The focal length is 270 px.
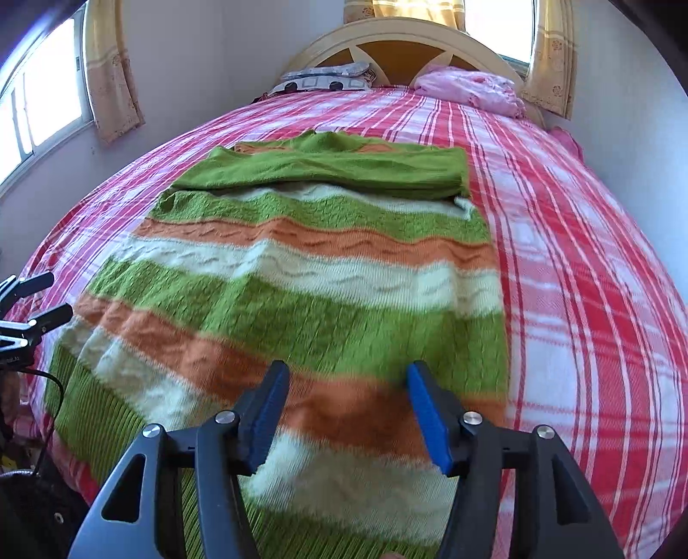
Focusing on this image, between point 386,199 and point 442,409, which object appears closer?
point 442,409

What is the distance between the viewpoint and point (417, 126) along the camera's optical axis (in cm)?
50.3

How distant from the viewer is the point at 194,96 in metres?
1.292

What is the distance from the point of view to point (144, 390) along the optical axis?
0.125 m

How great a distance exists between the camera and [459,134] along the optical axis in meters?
0.471

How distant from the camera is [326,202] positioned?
0.235 metres

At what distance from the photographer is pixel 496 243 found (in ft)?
0.684

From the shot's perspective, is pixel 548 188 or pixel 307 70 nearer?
pixel 548 188

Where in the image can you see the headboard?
[404,47]

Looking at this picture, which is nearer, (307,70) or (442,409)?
(442,409)

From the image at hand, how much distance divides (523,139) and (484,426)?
0.843 meters

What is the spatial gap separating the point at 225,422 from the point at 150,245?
255 mm

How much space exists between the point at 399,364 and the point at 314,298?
6.6cm

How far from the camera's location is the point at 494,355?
0.418ft

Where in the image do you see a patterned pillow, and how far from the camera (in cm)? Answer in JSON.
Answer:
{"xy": [327, 80], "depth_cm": 112.5}

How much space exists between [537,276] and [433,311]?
4.80 inches

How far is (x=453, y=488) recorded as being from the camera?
89 millimetres

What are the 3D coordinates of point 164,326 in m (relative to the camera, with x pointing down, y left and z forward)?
(0.021, 0.125, 0.150)

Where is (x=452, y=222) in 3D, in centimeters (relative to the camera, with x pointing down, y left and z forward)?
(-6.5, -9.3, 21.3)
